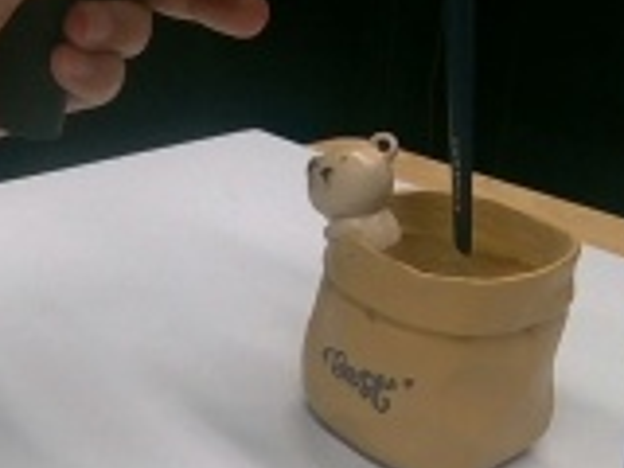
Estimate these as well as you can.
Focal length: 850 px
What's the camera depth reading for the spot at pixel (220,290)?
[A] 23.5 inches
[B] 16.4 inches
-> B
Can you tell how far the spot at pixel (267,442) is from the camera?
[A] 12.0 inches
[B] 5.8 inches
-> A
If I'm looking through this camera, how far away is the spot at pixel (193,454)?
[A] 74.4 inches
[B] 21.5 inches
[C] 40.0 inches
[D] 11.5 inches
-> D
Give me the depth of the spot at pixel (524,360).
[A] 17.9 inches
[B] 29.5 inches
[C] 10.9 inches
-> C
How far off is the spot at pixel (193,454) from the spot at pixel (271,450)?
-> 1.1 inches
Measure the spot at pixel (220,290) to the spot at pixel (524,360), straight line.
[A] 24.6 inches
[B] 13.2 inches
[C] 7.0 inches
-> C
Need depth of the spot at pixel (567,37) from the camera.
[A] 195.2 inches
[B] 62.4 inches
[C] 35.3 inches
[D] 110.3 inches
-> B
How far from the camera would you say the spot at pixel (271,450) is?
[A] 50.0 inches
[B] 103.1 inches
[C] 11.8 inches
[D] 24.3 inches
-> C
